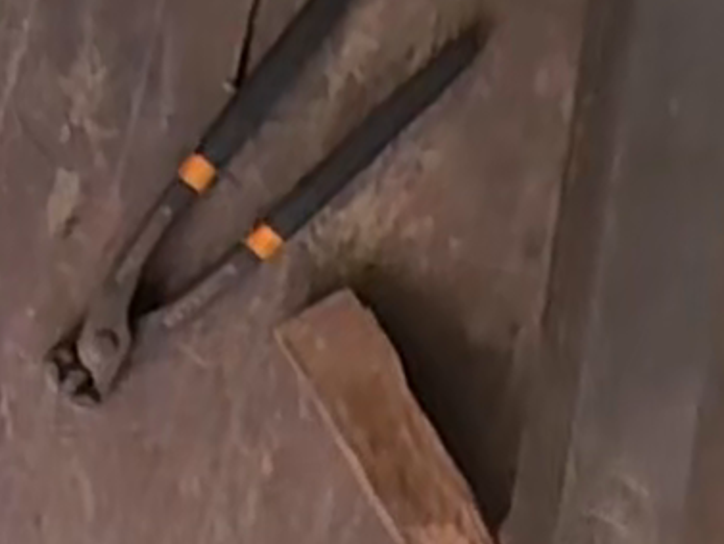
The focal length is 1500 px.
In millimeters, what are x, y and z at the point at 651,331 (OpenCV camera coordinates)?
(99, 20, 518)

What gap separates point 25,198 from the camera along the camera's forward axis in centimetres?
62.0

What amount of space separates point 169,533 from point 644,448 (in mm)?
217

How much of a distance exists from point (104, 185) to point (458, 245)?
0.500 feet

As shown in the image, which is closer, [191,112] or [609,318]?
[609,318]

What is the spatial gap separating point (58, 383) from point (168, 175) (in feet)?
0.321

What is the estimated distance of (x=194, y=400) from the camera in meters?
0.631

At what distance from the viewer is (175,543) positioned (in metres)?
0.634

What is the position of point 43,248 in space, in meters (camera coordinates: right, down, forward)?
(-0.133, -0.010, 0.620)

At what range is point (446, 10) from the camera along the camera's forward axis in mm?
644

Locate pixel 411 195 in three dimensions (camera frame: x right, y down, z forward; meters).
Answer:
(0.021, -0.033, 0.646)

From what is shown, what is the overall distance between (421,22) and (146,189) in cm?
13.6

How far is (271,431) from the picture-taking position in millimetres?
640

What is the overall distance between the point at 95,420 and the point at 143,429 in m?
0.021

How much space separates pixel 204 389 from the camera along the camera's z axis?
63.2 cm

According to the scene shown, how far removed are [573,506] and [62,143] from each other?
10.23 inches

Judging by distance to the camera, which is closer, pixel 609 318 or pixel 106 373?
pixel 609 318

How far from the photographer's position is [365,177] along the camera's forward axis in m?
0.642

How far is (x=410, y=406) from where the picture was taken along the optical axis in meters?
0.615

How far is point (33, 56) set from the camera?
2.041 ft

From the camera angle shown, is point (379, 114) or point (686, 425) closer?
point (686, 425)
